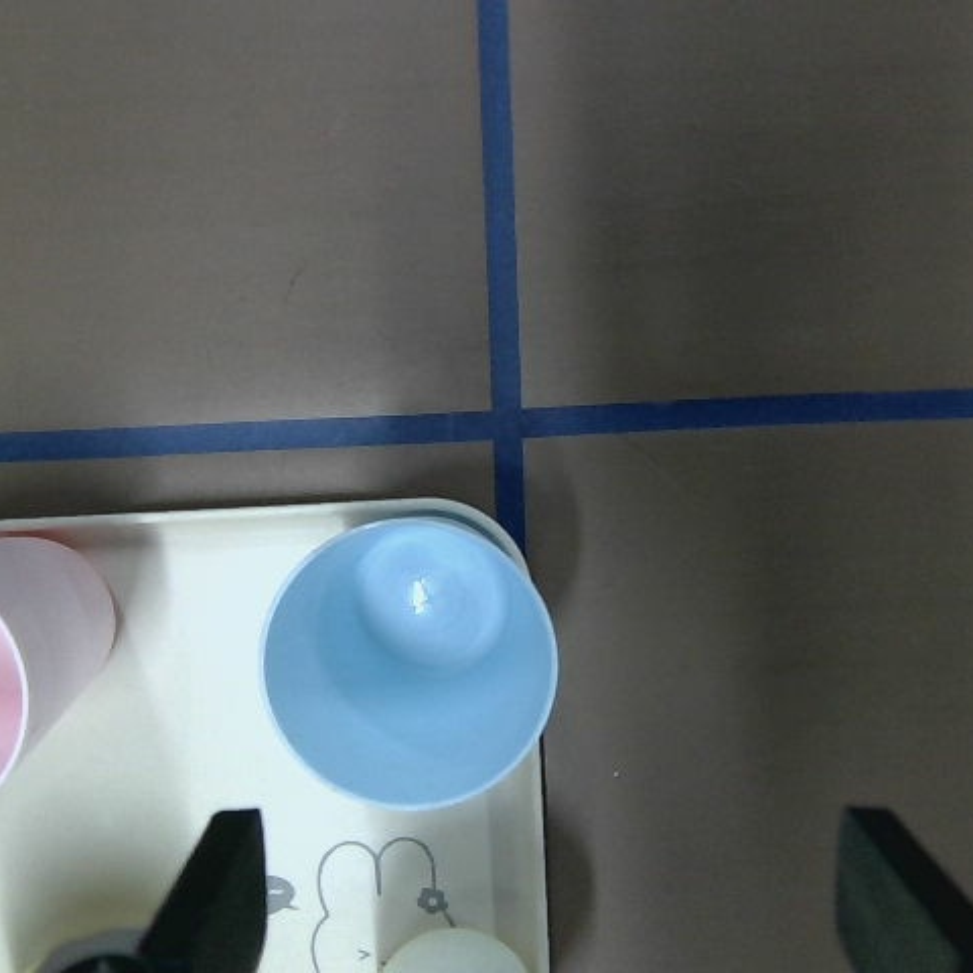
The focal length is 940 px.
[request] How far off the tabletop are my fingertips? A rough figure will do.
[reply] roughly 163 mm
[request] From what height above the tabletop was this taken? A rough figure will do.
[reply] roughly 315 mm
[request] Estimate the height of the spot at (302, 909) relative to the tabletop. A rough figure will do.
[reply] roughly 0 mm
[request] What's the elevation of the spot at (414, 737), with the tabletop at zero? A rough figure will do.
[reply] roughly 46 mm
